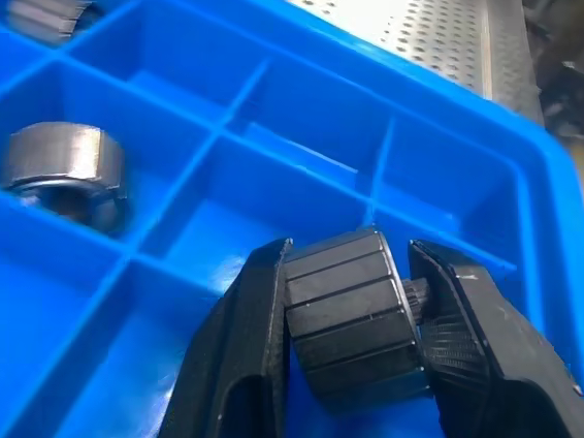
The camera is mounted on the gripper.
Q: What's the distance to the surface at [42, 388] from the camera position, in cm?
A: about 8.0 cm
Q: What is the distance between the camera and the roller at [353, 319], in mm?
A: about 75 mm
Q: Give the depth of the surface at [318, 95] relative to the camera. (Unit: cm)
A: about 16.0 cm
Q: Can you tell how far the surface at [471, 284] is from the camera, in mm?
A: about 69 mm
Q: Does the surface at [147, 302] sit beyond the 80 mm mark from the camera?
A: yes
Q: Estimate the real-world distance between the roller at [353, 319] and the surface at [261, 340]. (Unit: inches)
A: about 0.8 in
